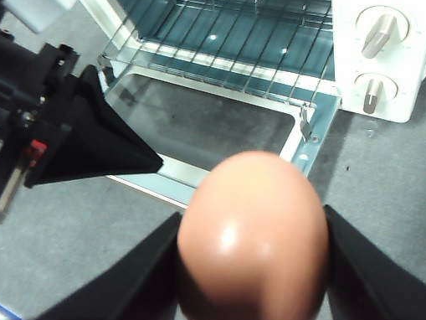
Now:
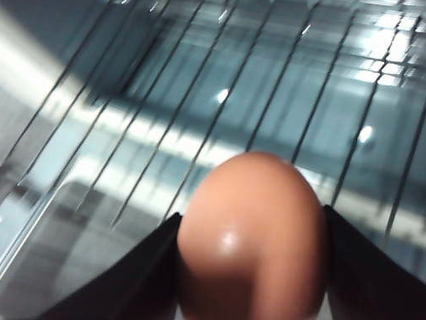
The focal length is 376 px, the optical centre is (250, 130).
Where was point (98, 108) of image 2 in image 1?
[141, 42]
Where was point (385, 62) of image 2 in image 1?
[298, 18]
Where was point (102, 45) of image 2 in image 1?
[144, 7]
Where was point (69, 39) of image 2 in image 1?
[130, 0]
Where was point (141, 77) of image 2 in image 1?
[163, 28]
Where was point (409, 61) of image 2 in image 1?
[309, 17]
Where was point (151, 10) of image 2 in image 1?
out of view
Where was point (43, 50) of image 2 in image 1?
[119, 4]
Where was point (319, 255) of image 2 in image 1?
on the gripper
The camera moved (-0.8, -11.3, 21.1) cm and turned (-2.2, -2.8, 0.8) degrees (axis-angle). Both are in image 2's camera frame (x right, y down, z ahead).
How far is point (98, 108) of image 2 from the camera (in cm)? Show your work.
Same point in image 1: (141, 42)
Lens distortion: small
Without the rotation = (141, 42) rotated by (2.2, 2.8, -0.8) degrees = (158, 29)
Disparity in y = 29 - 108 = -79 px
Pixels from centre = 29 - 130 = -101 px
Depth = (focal length * move down - pixels from centre * move ahead) / disparity = (376 * (-11.3) - (-101) * 21.1) / (-79) = (-4248.8 - (-2131.1)) / (-79) = -2117.7 / (-79) = 26.8 cm
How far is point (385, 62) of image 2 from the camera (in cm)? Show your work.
Same point in image 1: (298, 18)
Lens distortion: small
Without the rotation = (298, 18) rotated by (2.2, 2.8, -0.8) degrees = (316, 0)
Disparity in x = 316 - 385 = -69 px
Pixels from centre = 316 - 250 = 66 px
Depth = (focal length * move right - pixels from centre * move ahead) / disparity = (376 * (-0.8) - 66 * 21.1) / (-69) = (-300.8 - 1392.6) / (-69) = -1693.4 / (-69) = 24.5 cm
